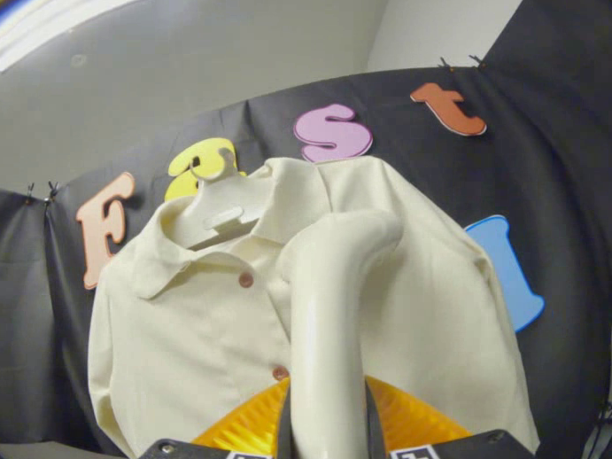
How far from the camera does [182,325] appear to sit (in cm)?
23.9

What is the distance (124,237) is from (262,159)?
43.3 cm

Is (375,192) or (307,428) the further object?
(375,192)

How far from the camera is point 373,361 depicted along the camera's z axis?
20.6cm

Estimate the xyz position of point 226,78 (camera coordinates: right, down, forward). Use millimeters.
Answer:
(-597, -1266, 1783)

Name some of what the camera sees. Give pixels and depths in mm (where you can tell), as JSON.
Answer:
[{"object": "white hanger", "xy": [219, 210]}, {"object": "cream shirt", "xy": [183, 343], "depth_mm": 231}, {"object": "garment steamer", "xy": [329, 352]}]

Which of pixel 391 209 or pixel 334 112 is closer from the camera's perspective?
pixel 391 209

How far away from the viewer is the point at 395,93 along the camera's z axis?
0.81m

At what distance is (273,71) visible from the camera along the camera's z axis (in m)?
1.86

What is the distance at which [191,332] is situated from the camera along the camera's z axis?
23.5cm

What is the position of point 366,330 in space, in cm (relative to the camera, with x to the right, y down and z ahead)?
(4.9, 9.5, 22.2)

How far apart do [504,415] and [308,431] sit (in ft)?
0.65

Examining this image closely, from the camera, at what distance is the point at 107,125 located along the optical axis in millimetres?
1640

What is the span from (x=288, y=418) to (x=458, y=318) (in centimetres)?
18.2

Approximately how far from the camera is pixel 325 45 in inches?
69.11

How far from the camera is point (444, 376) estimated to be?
18.9cm

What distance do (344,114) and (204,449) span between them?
864mm

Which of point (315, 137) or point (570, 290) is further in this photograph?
point (315, 137)
